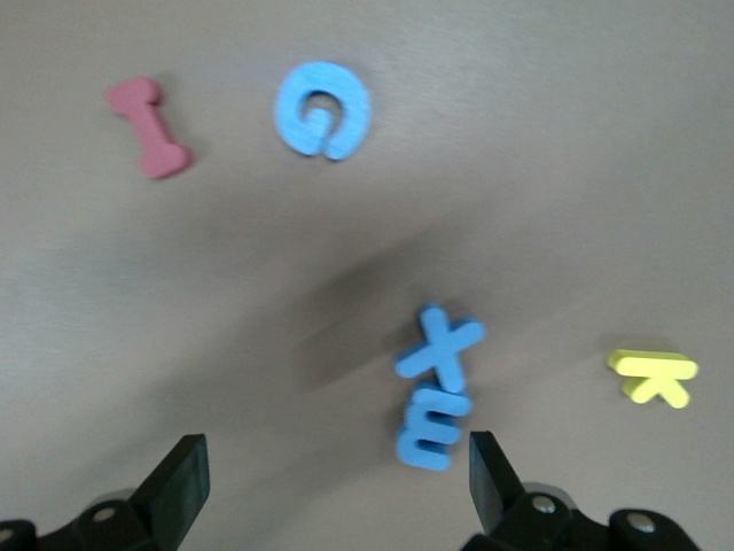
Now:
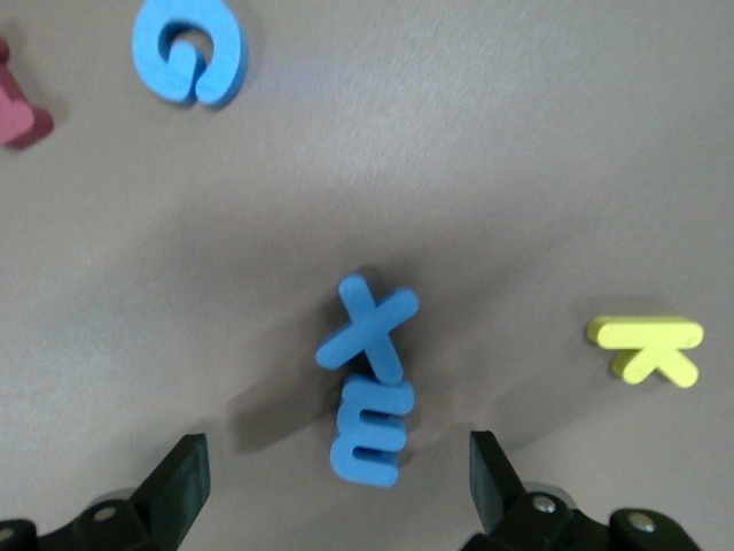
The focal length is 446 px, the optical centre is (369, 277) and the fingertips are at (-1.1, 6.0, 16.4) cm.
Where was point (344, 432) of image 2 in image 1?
[410, 427]
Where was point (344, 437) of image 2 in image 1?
[409, 432]
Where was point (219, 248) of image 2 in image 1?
[327, 275]
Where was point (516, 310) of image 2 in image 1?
[555, 340]
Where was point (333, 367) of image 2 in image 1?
[408, 376]
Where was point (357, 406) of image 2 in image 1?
[423, 408]
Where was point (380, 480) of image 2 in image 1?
[434, 465]
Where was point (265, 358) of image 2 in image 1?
[351, 365]
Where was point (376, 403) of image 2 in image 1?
[439, 406]
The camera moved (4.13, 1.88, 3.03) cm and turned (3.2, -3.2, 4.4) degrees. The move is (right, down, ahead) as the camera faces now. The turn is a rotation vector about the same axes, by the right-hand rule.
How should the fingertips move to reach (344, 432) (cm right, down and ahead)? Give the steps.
Same point in image 1: (410, 427)
Lens distortion: small
Without the rotation = (410, 427) rotated by (-3.2, 3.2, -4.4) degrees = (449, 452)
Shift in x = 449 - 344 = 105 px
Pixels from centre = 449 - 369 = 80 px
Depth = (focal length * move right - pixels from centre * move ahead) / shift = (446 * 4.13 - 80 * 3.03) / 105 = (1841.98 - 242.4) / 105 = 1599.58 / 105 = 15.2 cm
Right of the camera = (x - centre x) * depth / focal length = (344 - 369) * 15.2 / 446 = -0.9 cm
Down from the camera = (y - centre y) * depth / focal length = (432 - 277) * 15.2 / 446 = 5.3 cm
From the fingertips = (right, down, depth) - fingertips = (-0.9, 5.3, 15.2) - (-1.1, 6.0, 16.4) = (0.2, -0.7, -1.2) cm
Between the fingers? yes
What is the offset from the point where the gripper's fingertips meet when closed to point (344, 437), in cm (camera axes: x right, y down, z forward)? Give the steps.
Same point in image 1: (409, 432)
Lens distortion: small
Without the rotation = (409, 432) rotated by (-3.2, 3.2, -4.4) degrees = (449, 457)
Shift in x = 449 - 344 = 105 px
Pixels from centre = 449 - 369 = 80 px
Depth = (focal length * move right - pixels from centre * move ahead) / shift = (446 * 4.13 - 80 * 3.03) / 105 = (1841.98 - 242.4) / 105 = 1599.58 / 105 = 15.2 cm
Right of the camera = (x - centre x) * depth / focal length = (344 - 369) * 15.2 / 446 = -0.9 cm
Down from the camera = (y - centre y) * depth / focal length = (437 - 277) * 15.2 / 446 = 5.5 cm
From the fingertips = (right, down, depth) - fingertips = (-0.9, 5.5, 15.2) - (-1.1, 6.0, 16.4) = (0.2, -0.5, -1.2) cm
Between the fingers? yes
